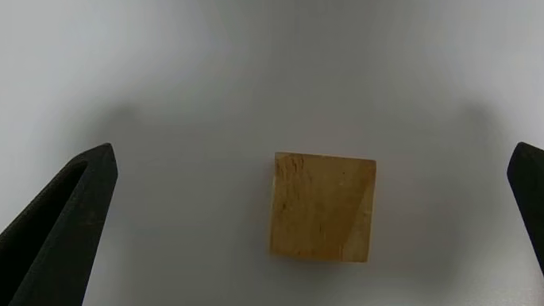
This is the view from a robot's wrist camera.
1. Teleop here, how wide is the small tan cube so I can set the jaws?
Around 2.5 centimetres
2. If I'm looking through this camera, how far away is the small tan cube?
Around 12.9 centimetres
